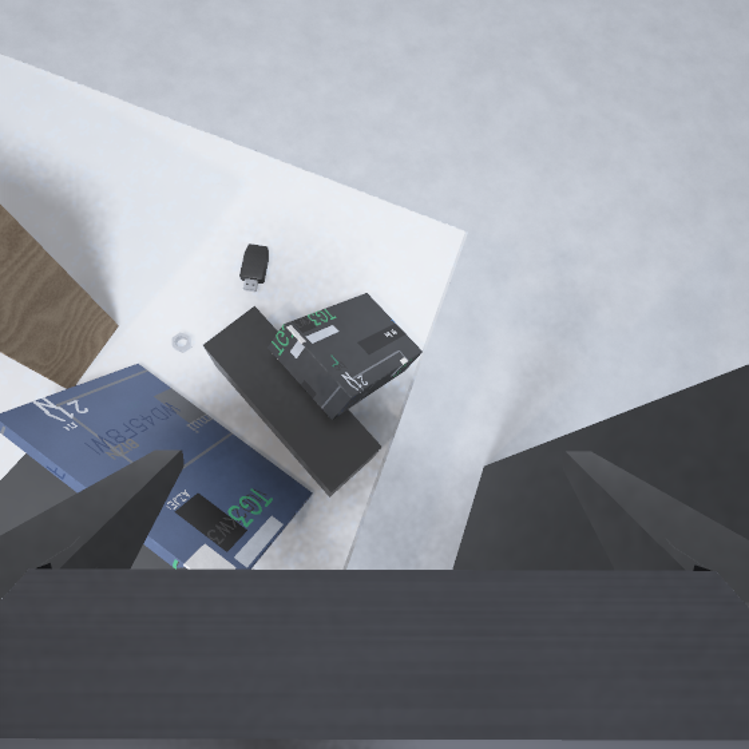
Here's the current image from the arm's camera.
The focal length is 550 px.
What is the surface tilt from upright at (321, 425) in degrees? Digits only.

90

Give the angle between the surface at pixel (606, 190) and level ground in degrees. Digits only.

0

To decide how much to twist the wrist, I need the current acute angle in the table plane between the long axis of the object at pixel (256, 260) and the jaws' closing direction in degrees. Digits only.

83

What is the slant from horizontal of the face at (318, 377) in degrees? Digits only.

51

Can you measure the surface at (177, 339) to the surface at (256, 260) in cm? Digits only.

7

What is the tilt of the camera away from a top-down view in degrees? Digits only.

17

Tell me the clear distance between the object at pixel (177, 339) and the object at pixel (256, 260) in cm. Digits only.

4

